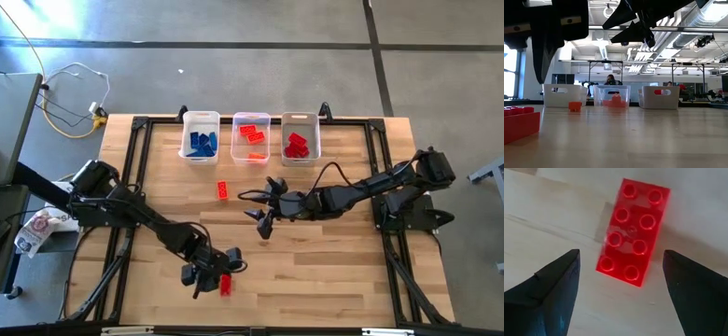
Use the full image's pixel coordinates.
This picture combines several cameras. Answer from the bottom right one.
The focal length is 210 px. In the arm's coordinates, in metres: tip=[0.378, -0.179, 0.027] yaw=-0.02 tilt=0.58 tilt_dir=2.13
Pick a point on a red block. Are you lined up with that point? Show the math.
Red block: at (633, 232)
Going straight down, the gripper lands at: (632, 259)
Gap right in the image ≈ 0.002 m
Gap up in the image ≈ 0.016 m
Image right, in the arm's axes = (cos(yaw), sin(yaw)) = (cos(-0.02), sin(-0.02)) = (1.000, -0.020)
Image up, in the arm's axes = (-sin(yaw), cos(yaw)) = (0.020, 1.000)
Move = gap right × image right + gap up × image up = 0.002 × (1.000, -0.020) + 0.016 × (0.020, 1.000) = (0.002, 0.016) m
New position = tip + move = (0.378, -0.179) + (0.002, 0.016) = (0.380, -0.163) m
Length of the move = √(0.002² + 0.016²) = 0.016 m
Lined up (within 0.02 m)? 0.016 < 0.02, so yes
